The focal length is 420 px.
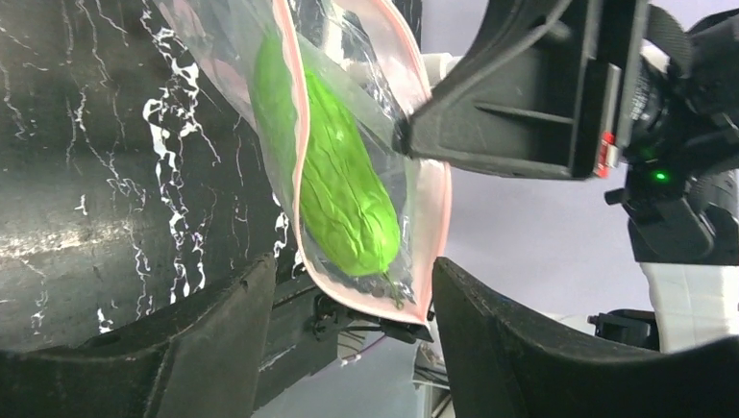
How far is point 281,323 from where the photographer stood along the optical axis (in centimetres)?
52.5

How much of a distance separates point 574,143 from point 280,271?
1.315ft

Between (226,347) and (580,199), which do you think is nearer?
(226,347)

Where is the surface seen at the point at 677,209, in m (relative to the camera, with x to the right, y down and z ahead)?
(0.181, 0.000, 0.246)

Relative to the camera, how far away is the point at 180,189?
38.5 cm

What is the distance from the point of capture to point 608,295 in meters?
0.728

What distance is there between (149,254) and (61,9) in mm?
200

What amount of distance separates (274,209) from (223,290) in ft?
1.306

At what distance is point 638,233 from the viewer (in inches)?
11.16

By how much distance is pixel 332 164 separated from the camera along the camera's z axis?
0.595 ft

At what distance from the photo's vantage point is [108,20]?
1.036ft

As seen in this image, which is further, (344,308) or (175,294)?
(344,308)

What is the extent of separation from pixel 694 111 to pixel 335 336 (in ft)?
1.715

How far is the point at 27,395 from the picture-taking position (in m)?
0.040

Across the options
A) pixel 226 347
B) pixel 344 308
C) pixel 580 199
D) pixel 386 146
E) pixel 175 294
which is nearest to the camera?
pixel 226 347

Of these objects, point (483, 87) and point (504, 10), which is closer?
point (483, 87)

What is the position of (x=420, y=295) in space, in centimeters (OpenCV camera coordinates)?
(2.7, 4.5, 21.8)

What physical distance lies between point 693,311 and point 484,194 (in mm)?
500

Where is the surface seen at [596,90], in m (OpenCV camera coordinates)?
(0.098, -0.051, 0.181)

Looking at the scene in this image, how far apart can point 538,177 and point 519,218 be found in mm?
627

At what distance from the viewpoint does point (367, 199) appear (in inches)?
7.30

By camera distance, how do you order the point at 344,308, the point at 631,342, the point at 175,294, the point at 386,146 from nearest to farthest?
the point at 386,146 < the point at 175,294 < the point at 631,342 < the point at 344,308

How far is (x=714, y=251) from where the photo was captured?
0.272 metres
